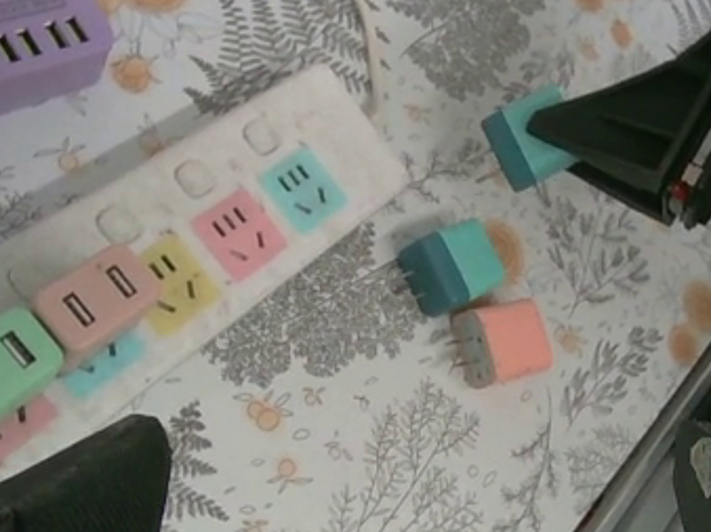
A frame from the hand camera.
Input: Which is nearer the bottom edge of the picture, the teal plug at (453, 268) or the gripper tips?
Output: the gripper tips
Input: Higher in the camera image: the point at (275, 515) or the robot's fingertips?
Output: the robot's fingertips
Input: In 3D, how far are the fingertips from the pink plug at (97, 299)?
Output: approximately 0.175 metres
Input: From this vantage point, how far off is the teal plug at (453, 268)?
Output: approximately 0.433 metres
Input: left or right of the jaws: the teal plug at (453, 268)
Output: right
